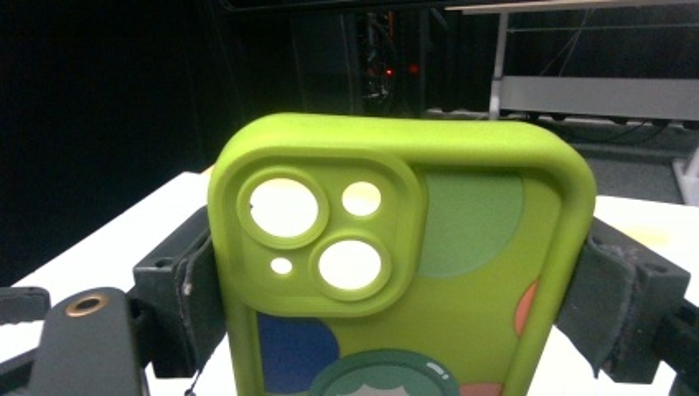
Is the surface at x=300, y=197 located more distant from the camera compared to the surface at x=467, y=23? Answer: no
Is the surface at x=457, y=76 located more distant from the camera compared to the surface at x=244, y=243? Answer: yes
Is the surface at x=111, y=65 located more distant from the camera compared to the surface at x=462, y=141? Answer: yes
Can you measure the surface at x=558, y=170 to the surface at x=111, y=65 (millimetres)? Leave out the unit. Answer: 1348
